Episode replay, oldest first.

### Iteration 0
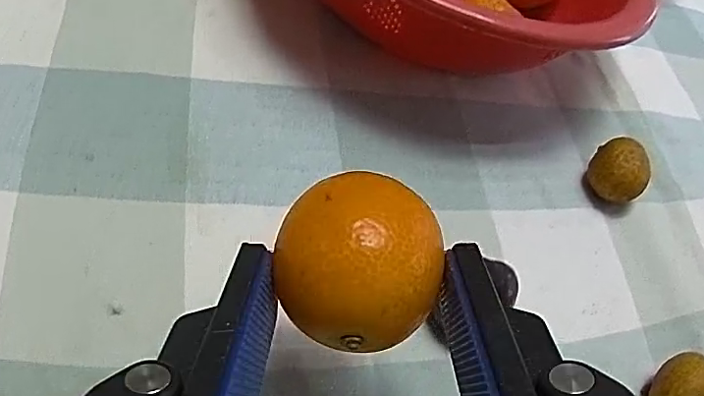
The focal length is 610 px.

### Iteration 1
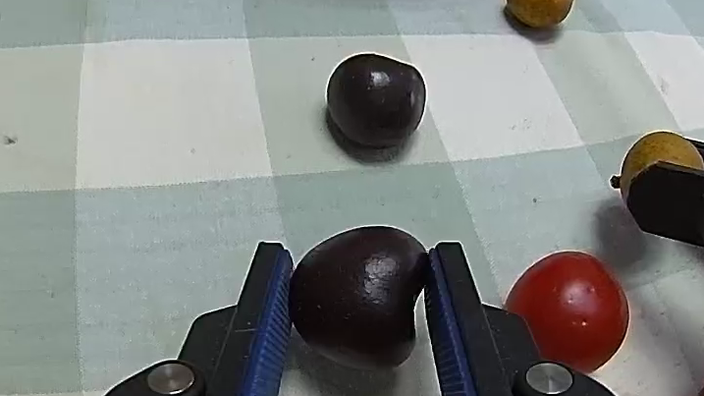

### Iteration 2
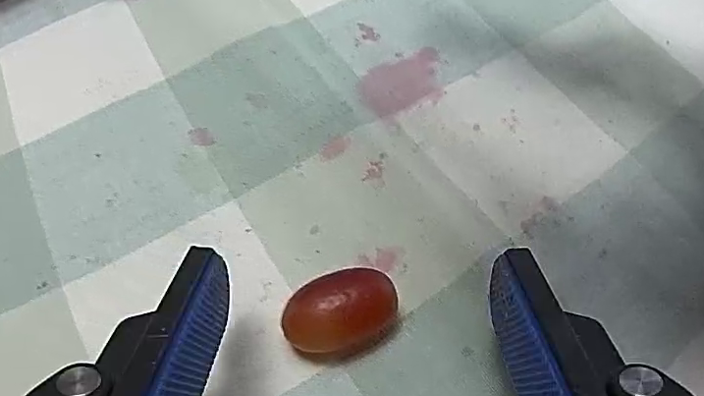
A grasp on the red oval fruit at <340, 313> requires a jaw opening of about 27 millimeters.
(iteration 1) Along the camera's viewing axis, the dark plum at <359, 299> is 110 millimeters out.
